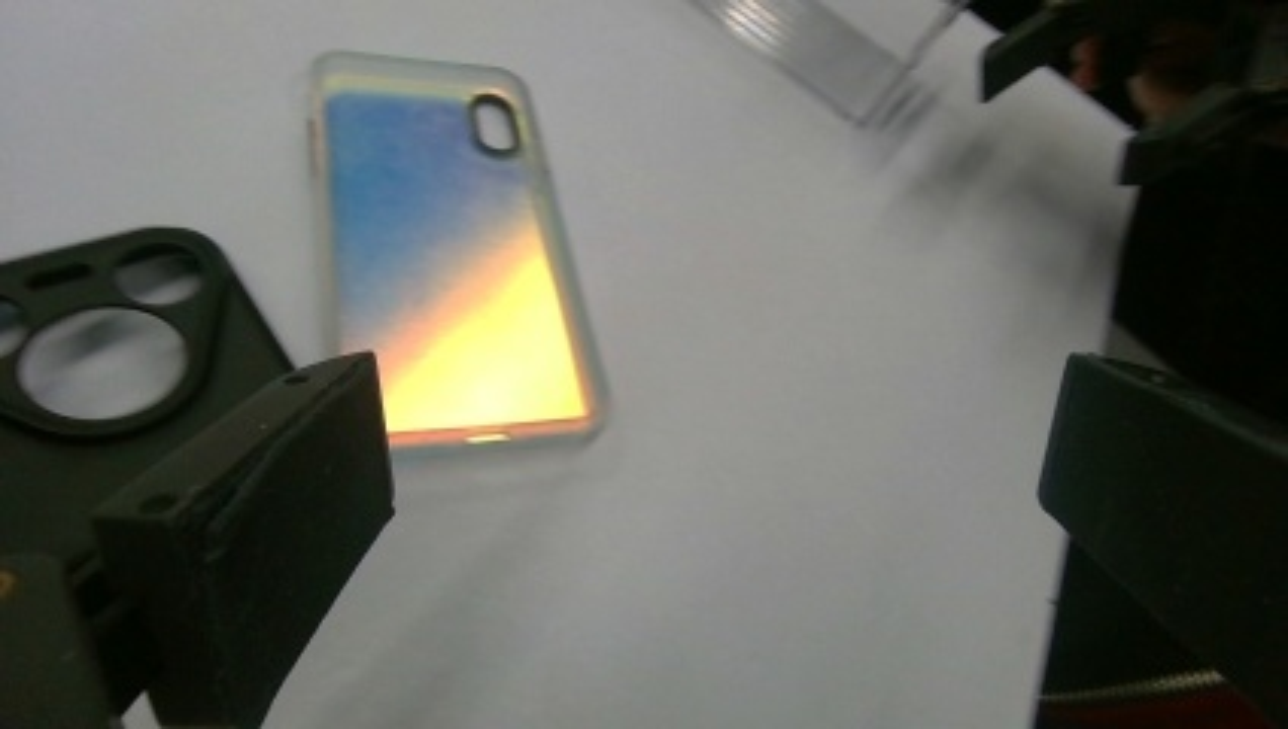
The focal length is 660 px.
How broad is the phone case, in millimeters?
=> Somewhere near 74 mm.
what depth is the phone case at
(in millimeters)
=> 200 mm, roughly.
